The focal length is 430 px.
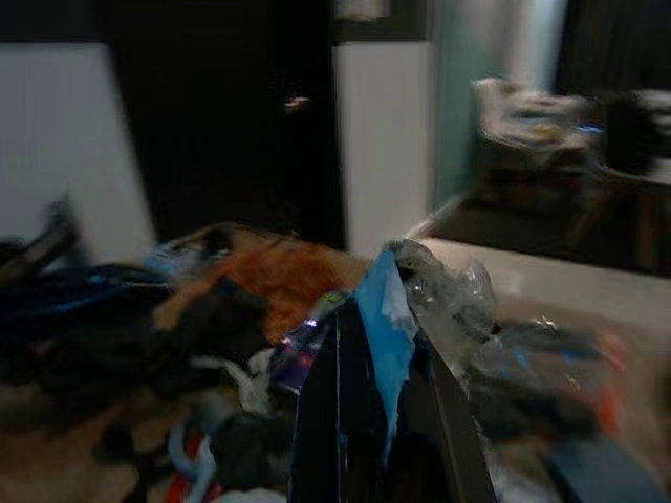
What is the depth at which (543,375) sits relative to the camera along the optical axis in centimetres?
30.9

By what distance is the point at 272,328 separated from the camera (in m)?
0.38

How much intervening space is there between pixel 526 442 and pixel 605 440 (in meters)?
0.05

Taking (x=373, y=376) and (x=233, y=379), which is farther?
(x=233, y=379)

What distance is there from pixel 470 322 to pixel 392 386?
51 millimetres

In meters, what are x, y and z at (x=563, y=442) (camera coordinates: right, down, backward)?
(0.143, 0.123, -0.265)

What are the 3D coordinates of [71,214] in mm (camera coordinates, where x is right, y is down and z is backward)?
(-507, -61, -818)

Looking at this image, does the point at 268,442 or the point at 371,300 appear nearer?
the point at 371,300

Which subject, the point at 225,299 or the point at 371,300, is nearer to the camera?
the point at 371,300

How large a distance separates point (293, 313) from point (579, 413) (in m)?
0.23

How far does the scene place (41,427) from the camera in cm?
32.9

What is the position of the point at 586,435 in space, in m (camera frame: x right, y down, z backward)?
(0.158, 0.120, -0.268)

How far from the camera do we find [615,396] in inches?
11.24

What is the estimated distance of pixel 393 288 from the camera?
87mm

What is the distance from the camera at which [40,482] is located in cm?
28.7

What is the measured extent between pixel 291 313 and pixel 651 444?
0.898ft

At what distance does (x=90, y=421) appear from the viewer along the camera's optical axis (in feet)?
1.07

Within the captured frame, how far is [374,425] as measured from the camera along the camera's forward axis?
68 millimetres

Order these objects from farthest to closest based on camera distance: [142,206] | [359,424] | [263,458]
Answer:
[142,206] → [263,458] → [359,424]

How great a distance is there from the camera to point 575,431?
0.890ft

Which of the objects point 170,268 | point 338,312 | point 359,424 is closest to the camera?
point 359,424

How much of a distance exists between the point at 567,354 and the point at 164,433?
0.30 meters

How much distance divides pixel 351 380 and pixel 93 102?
94.3 cm
